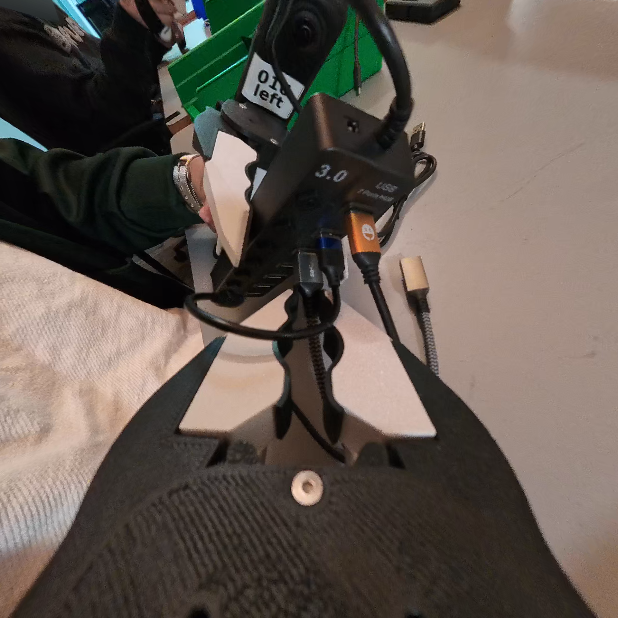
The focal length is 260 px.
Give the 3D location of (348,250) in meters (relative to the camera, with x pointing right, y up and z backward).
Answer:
(0.037, 0.055, -0.244)

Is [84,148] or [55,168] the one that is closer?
[55,168]

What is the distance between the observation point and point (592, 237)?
0.593 ft

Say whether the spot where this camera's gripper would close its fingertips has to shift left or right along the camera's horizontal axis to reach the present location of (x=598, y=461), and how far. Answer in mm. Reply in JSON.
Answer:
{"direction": "right", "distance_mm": 144}

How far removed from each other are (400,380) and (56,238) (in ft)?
1.130

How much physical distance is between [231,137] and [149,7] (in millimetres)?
628

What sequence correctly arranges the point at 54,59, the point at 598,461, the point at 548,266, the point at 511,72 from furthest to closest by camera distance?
the point at 54,59 > the point at 511,72 > the point at 548,266 > the point at 598,461

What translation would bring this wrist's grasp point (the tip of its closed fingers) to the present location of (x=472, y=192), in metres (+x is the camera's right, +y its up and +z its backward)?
(0.148, 0.090, -0.081)

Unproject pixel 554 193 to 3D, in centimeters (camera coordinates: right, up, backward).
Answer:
(19.6, 9.2, -20.7)

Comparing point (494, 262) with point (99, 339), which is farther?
point (99, 339)

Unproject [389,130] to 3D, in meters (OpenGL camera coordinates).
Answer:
(0.025, 0.057, -0.082)

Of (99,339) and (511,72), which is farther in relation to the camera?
(511,72)

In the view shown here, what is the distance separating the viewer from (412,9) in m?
0.434

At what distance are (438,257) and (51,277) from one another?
320 millimetres

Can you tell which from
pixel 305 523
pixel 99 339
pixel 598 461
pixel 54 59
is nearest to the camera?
pixel 305 523

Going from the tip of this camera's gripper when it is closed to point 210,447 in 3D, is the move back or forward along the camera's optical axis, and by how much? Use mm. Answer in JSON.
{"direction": "back", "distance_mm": 92}

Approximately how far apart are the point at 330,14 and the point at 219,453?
0.227 meters

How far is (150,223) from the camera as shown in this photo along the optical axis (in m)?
0.311

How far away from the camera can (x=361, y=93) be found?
0.383 m

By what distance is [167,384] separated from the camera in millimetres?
76

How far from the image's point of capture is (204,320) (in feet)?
0.298

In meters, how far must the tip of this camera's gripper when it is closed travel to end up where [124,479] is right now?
0.117

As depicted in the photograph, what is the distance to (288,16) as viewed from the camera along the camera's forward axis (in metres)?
0.153

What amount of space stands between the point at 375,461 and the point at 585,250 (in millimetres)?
226

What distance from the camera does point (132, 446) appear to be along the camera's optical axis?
0.198 feet

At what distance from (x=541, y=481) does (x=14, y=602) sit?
26.5 centimetres

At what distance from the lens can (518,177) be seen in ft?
0.739
